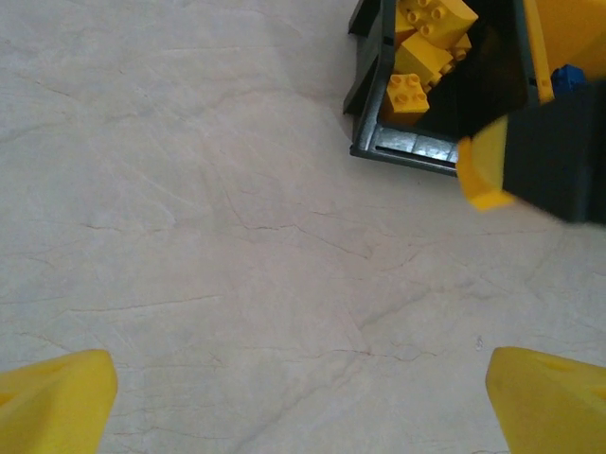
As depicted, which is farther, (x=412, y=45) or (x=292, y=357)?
(x=412, y=45)

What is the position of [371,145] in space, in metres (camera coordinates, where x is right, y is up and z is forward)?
(0.052, 0.058, 0.259)

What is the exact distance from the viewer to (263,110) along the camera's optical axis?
296mm

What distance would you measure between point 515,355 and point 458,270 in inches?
8.66

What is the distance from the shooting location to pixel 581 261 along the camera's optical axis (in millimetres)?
320

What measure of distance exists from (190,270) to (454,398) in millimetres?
201

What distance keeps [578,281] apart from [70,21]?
46.1 cm

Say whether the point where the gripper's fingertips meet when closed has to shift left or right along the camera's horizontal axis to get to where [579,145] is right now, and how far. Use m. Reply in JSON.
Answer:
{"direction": "right", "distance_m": 0.112}

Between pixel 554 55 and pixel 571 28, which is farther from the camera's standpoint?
pixel 554 55

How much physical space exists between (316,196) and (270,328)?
0.103 meters

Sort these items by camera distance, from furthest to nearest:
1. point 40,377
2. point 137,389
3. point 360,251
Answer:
point 360,251
point 137,389
point 40,377

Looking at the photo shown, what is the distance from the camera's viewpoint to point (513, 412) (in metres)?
0.083

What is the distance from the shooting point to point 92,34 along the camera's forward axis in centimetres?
28.2

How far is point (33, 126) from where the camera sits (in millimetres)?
250

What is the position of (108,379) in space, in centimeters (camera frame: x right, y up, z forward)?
(-4.7, -3.7, 9.1)

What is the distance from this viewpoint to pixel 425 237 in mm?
292

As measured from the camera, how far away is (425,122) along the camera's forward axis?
12.87 inches

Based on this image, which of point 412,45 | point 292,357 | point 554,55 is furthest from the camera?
point 554,55

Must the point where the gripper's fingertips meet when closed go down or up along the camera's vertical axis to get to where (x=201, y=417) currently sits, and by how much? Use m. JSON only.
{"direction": "down", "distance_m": 0.077}

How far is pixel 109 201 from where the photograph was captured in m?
0.245

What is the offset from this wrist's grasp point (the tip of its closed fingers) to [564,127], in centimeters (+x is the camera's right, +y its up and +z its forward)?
(10.9, 7.7, 5.8)

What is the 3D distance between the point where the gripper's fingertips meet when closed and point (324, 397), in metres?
0.163

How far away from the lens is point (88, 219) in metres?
0.239

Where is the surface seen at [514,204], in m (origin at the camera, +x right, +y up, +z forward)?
(0.190, 0.021, 0.323)

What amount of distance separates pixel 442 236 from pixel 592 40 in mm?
249

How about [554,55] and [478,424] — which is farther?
[554,55]

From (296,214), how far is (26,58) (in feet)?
0.736
